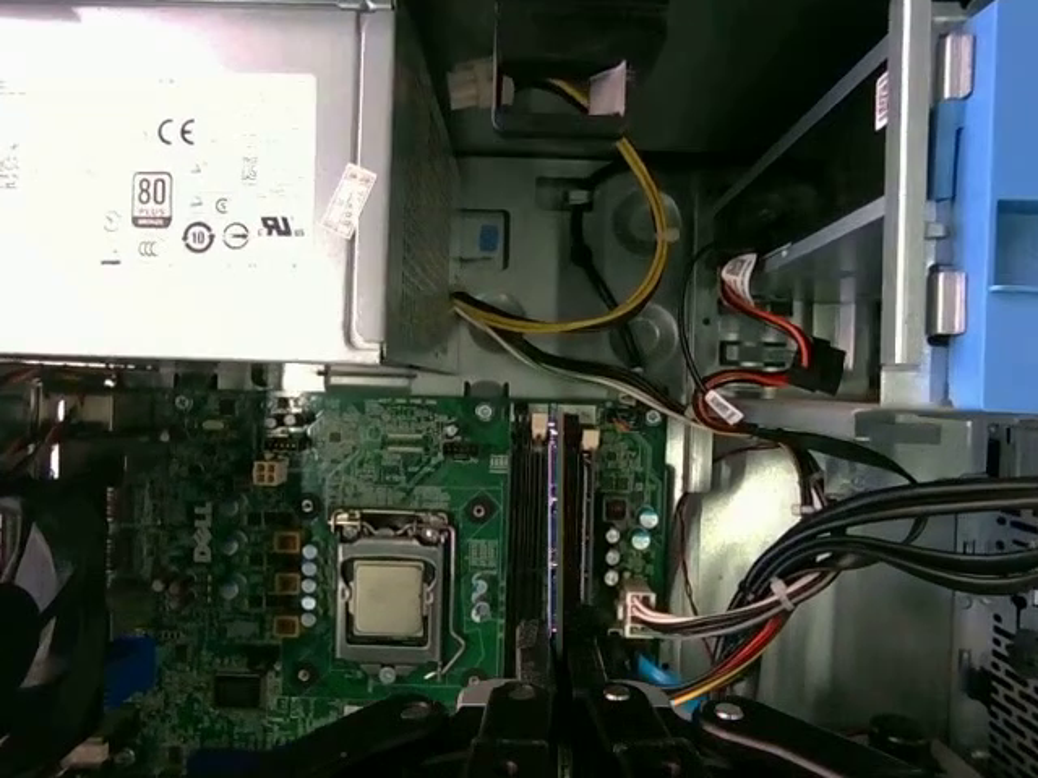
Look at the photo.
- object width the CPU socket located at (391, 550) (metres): 0.05
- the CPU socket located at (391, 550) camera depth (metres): 0.27
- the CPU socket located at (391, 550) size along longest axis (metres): 0.07
